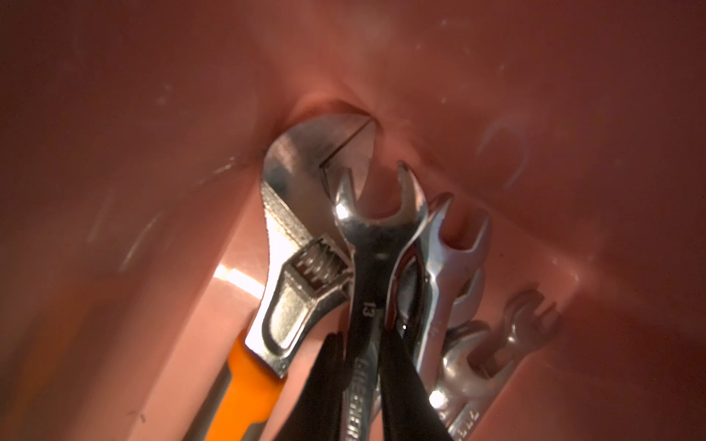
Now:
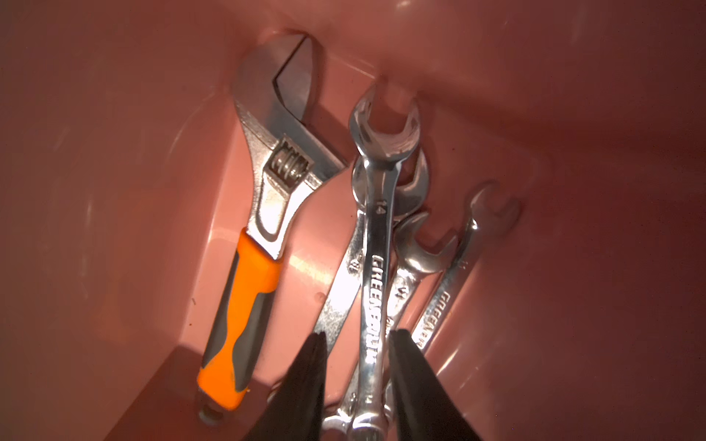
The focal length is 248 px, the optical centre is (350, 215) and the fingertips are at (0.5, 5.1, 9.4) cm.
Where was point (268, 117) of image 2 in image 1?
[304, 207]
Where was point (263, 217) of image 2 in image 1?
[274, 325]
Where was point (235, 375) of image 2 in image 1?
out of view
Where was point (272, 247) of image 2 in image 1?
[278, 363]
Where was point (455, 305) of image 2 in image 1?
[481, 423]
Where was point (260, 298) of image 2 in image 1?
[252, 430]
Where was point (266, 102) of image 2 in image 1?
[305, 189]
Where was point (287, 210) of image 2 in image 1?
[307, 319]
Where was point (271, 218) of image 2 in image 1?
[284, 328]
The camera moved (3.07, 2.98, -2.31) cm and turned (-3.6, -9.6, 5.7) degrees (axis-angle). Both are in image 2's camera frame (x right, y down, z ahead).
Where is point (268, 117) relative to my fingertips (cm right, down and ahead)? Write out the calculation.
Match in image 1: (304, 207)
Lens distortion: small
With the camera's turn undone = (304, 207) rotated by (3.6, 9.6, -5.7) degrees = (345, 194)
Shift in x = 345 - 268 = 77 px
Pixels from centre = 345 - 350 = -5 px
Depth = (focal length * move right - pixels from centre * move ahead) / shift = (248 * 3.07 - (-5) * (-2.31)) / 77 = (761.36 - 11.55) / 77 = 749.81 / 77 = 9.7 cm
Right of the camera: about -3.2 cm
Down from the camera: about -3.6 cm
From the fingertips = (right, down, depth) - fingertips = (-3.2, -3.6, 9.7) - (0.5, 5.1, 9.4) = (-3.7, -8.7, 0.3) cm
Between the fingers? no
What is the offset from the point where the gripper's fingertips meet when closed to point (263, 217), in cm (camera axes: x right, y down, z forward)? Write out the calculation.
Match in image 1: (274, 325)
Lens distortion: small
With the camera's turn undone = (274, 325) rotated by (3.6, 9.6, -5.7) degrees = (329, 308)
Shift in y = 308 - 217 = 91 px
Pixels from centre = 308 - 215 = 93 px
Depth = (focal length * move down - pixels from centre * move ahead) / shift = (248 * 2.98 - 93 * (-2.31)) / 91 = (739.04 - (-214.83)) / 91 = 953.87 / 91 = 10.5 cm
Right of the camera = (x - centre x) * depth / focal length = (263 - 350) * 10.5 / 248 = -3.7 cm
Down from the camera = (y - centre y) * depth / focal length = (217 - 215) * 10.5 / 248 = 0.1 cm
From the fingertips = (right, down, depth) - fingertips = (-3.7, 0.1, 10.5) - (0.5, 5.1, 9.4) = (-4.2, -5.0, 1.1) cm
Between the fingers? no
